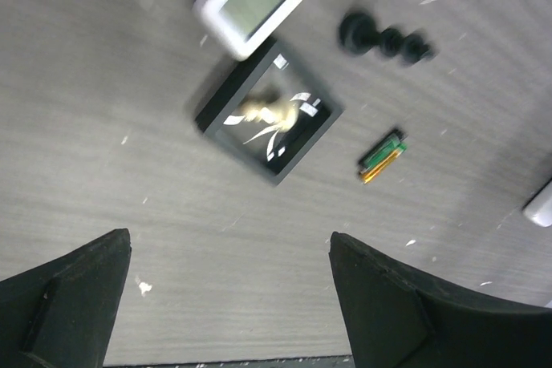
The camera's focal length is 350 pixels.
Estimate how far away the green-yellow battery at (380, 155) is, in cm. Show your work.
Physical size ≈ 4.9 cm
Edge pixels: (358, 176), (405, 133)
Size in the image = √((405 - 358)² + (176 - 133)²) = 64 px
Distance = focal length · physical size / size in the image = 350 · 4.9 / 64 = 26.8 cm
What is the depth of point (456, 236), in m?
0.398
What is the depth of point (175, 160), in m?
0.223
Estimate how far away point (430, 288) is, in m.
0.081
